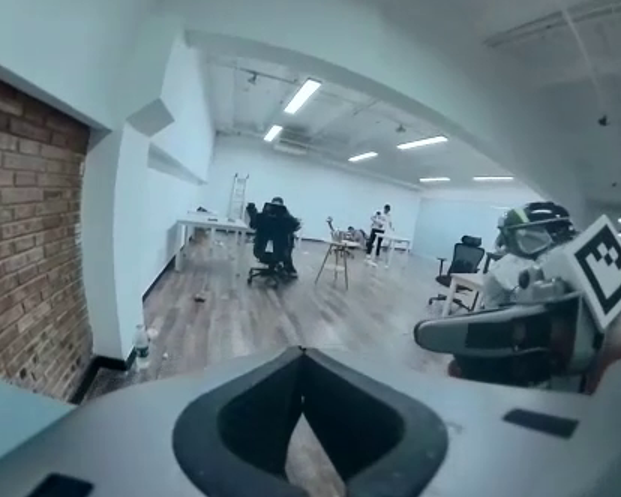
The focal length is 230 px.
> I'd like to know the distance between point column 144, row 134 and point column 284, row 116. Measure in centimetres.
~418.0 centimetres.
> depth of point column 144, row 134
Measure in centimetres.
~111.4 centimetres.
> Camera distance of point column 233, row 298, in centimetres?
~255.9 centimetres.
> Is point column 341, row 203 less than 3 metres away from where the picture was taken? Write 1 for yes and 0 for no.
0
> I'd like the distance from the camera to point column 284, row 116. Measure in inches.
~181.2 inches.
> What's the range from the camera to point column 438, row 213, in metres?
~5.729 metres.
